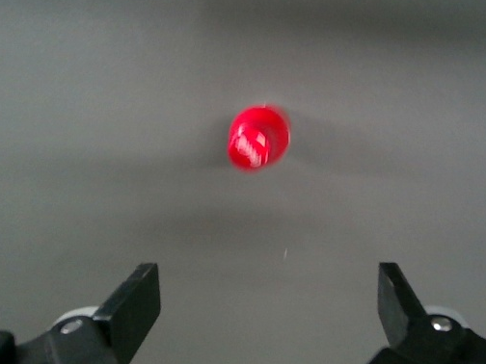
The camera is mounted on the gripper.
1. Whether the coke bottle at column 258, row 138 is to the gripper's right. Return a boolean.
False
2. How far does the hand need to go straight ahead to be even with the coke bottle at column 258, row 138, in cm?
12.6 centimeters along the approach axis.
